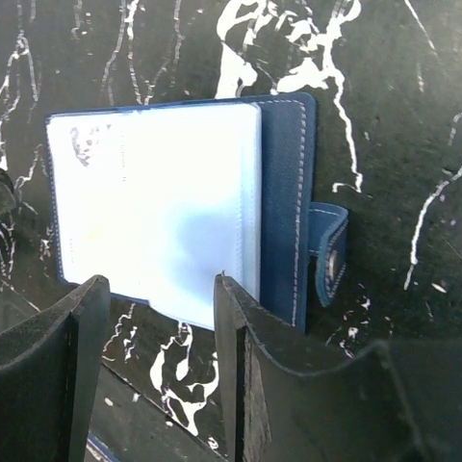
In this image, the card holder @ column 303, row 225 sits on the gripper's right.
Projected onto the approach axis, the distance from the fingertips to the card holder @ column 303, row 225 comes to 1.0 in.
